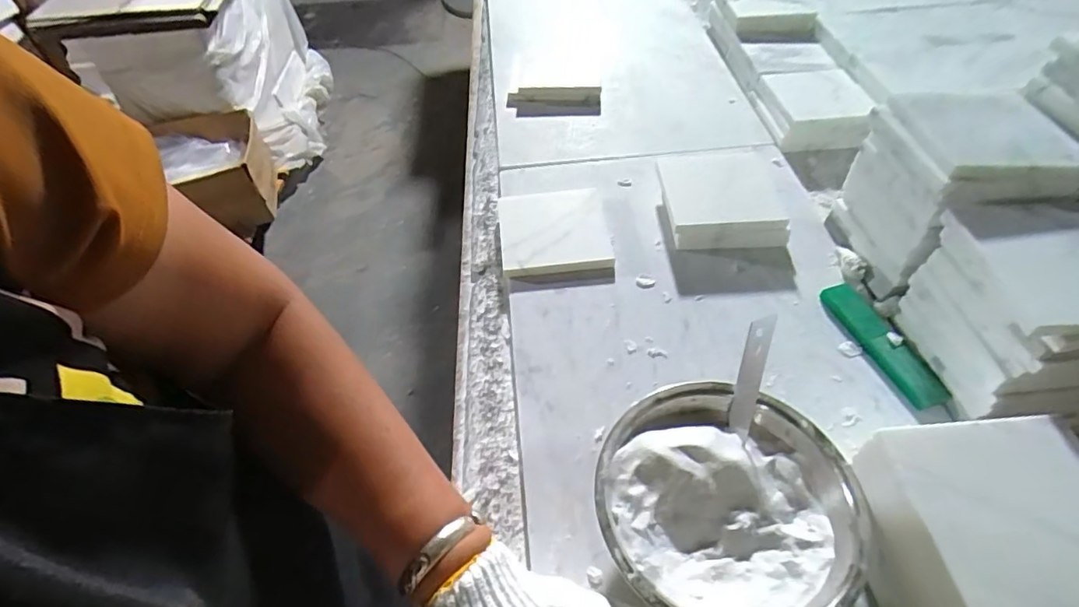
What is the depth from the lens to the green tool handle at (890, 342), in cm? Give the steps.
Edge pixels: (829, 286), (938, 405)
Actual size across the view ≈ 12.6 cm
Size in the image = √((938 − 829)² + (405 − 286)²) = 161 px
Focal length ≈ 540 px
Depth = focal length × actual size ÷ size in the image = 540 × 12.6 ÷ 161 = 42.3 cm
